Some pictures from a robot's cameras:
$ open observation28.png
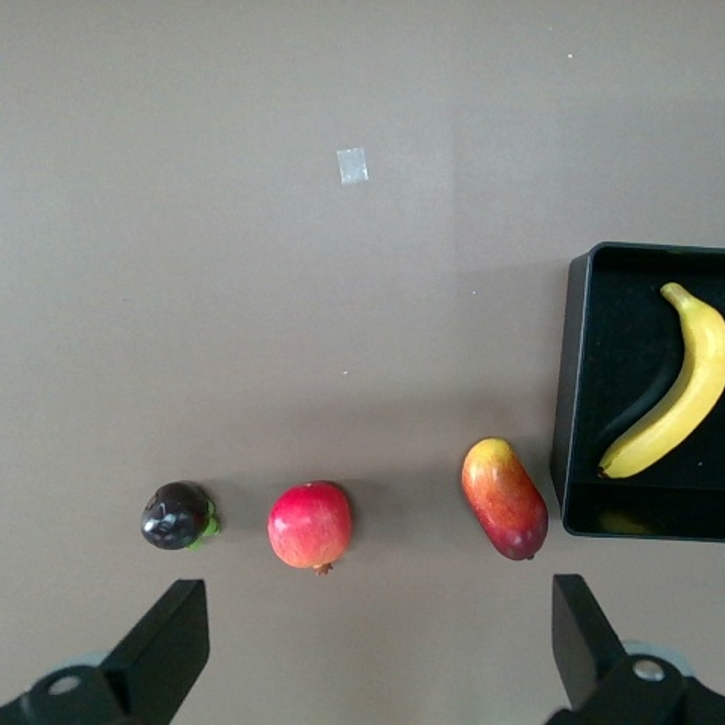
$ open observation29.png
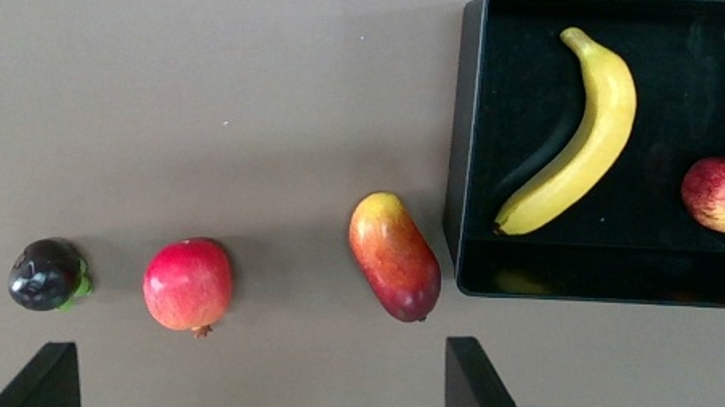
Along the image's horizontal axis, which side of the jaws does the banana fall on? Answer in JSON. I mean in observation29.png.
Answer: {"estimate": "right"}
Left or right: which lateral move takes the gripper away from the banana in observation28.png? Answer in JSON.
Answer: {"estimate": "left"}
